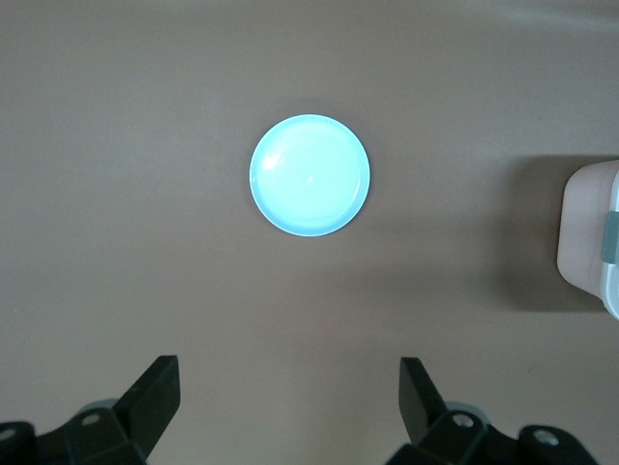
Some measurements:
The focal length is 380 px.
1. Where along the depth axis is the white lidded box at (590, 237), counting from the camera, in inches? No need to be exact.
20 inches.
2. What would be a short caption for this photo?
Gripper above a tabletop
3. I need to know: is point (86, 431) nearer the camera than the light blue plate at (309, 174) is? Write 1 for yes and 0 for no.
1
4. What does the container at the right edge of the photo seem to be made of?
It seems to be made of plastic.
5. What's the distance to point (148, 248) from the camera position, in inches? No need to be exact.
24 inches.
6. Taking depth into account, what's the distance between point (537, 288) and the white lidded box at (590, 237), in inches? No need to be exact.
5 inches.
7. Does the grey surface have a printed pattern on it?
No, it looks plain and smooth, with only soft shadows and a faint sheen.
